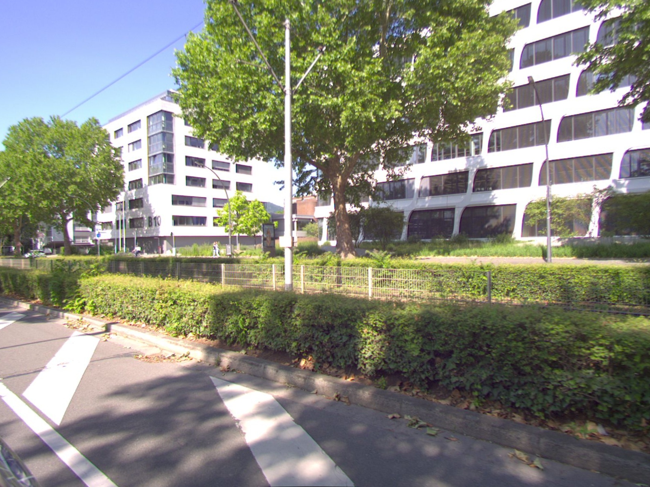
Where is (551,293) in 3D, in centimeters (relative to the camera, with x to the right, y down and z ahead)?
(523, 113, 954)

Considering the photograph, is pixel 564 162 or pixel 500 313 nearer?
pixel 500 313

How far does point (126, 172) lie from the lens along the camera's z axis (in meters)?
71.5

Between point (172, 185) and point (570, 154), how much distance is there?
59158 mm

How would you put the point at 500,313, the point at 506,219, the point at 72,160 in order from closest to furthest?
the point at 500,313
the point at 506,219
the point at 72,160

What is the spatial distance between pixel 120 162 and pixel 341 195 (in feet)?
160

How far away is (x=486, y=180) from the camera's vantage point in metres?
39.6

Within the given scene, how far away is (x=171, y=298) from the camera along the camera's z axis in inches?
260

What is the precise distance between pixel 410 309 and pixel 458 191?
34.7 m

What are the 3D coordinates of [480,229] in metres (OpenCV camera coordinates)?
(15.19, -1.39, 39.94)

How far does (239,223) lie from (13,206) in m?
30.7

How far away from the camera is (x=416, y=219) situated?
4530cm

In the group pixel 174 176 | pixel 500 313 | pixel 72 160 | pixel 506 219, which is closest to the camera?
pixel 500 313

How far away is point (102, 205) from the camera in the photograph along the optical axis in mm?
57663

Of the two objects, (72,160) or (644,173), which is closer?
(644,173)

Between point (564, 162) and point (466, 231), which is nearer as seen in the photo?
point (564, 162)

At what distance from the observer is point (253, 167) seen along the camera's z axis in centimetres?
7824

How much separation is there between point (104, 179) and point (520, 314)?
203 ft

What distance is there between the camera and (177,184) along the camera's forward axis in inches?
2588

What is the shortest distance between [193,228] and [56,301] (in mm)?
60383

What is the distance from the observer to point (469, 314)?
834cm

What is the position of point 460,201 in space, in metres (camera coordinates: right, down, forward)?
(13.60, -4.14, 41.04)

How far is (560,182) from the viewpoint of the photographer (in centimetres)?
3573
